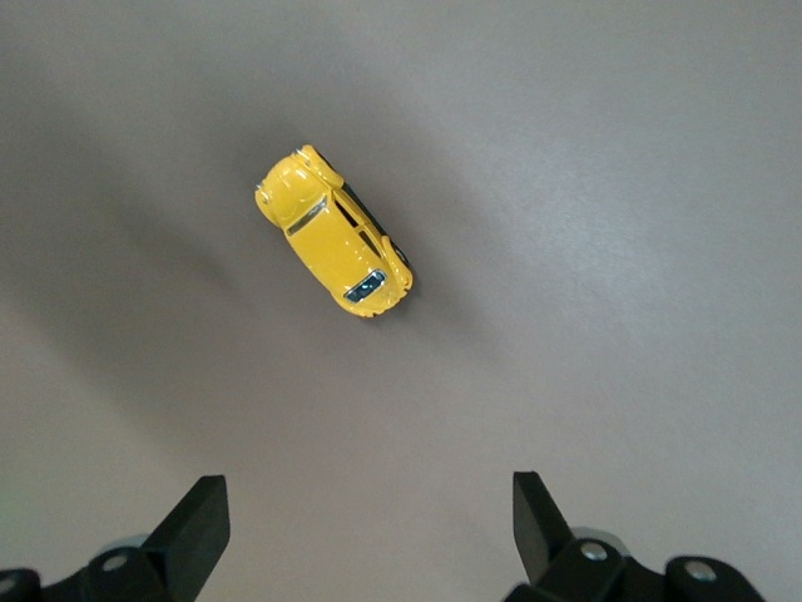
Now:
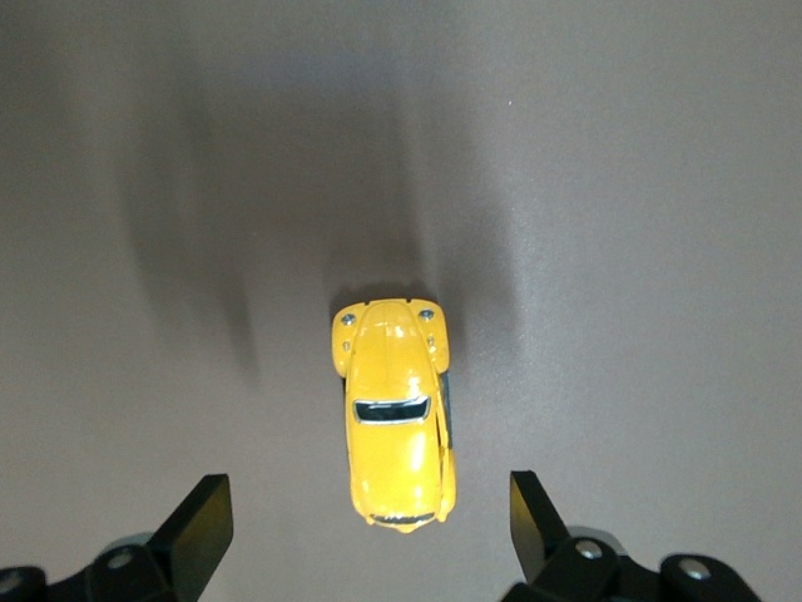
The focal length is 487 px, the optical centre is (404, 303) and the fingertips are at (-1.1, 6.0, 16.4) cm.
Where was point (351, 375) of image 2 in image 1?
[276, 216]
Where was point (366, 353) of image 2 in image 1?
[275, 195]
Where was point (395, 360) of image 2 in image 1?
[293, 188]
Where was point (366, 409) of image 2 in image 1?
[293, 228]
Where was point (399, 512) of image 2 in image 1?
[357, 277]
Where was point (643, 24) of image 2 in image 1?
out of view
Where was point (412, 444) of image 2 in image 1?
[330, 227]
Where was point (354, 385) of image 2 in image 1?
[280, 220]
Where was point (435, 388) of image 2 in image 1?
[329, 190]
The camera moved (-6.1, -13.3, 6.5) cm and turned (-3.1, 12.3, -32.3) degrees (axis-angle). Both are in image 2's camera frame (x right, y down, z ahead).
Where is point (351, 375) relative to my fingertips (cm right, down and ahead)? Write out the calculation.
In image 1: (276, 216)
Lens distortion: small
Corrected for the turn = (276, 216) rotated by (3.1, -12.3, 32.3) degrees = (241, 92)
Disparity in y = 92 - 375 = -283 px
Pixels from centre = 92 - 303 = -211 px
Depth = (focal length * move down - pixels from centre * move ahead) / disparity = (487 * (-13.3) - (-211) * 6.5) / (-283) = (-6477.1 - (-1371.5)) / (-283) = -5105.6 / (-283) = 18.0 cm
Right of the camera = (x - centre x) * depth / focal length = (351 - 404) * 18.0 / 487 = -2.0 cm
Down from the camera = (y - centre y) * depth / focal length = (375 - 303) * 18.0 / 487 = 2.7 cm
Offset = (right, down, depth) - fingertips = (-2.0, 2.7, 18.0) - (-1.1, 6.0, 16.4) = (-0.9, -3.3, 1.6) cm
Between the fingers? no
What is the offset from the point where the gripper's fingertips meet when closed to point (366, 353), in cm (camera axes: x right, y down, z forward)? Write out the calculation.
In image 1: (275, 195)
Lens distortion: small
Corrected for the turn = (275, 195) rotated by (3.1, -12.3, 32.3) degrees = (253, 73)
Disparity in y = 73 - 353 = -280 px
Pixels from centre = 73 - 303 = -230 px
Depth = (focal length * move down - pixels from centre * move ahead) / disparity = (487 * (-13.3) - (-230) * 6.5) / (-280) = (-6477.1 - (-1495)) / (-280) = -4982.1 / (-280) = 17.8 cm
Right of the camera = (x - centre x) * depth / focal length = (366 - 404) * 17.8 / 487 = -1.4 cm
Down from the camera = (y - centre y) * depth / focal length = (353 - 303) * 17.8 / 487 = 1.8 cm
Offset = (right, down, depth) - fingertips = (-1.4, 1.8, 17.8) - (-1.1, 6.0, 16.4) = (-0.3, -4.2, 1.4) cm
Between the fingers? no
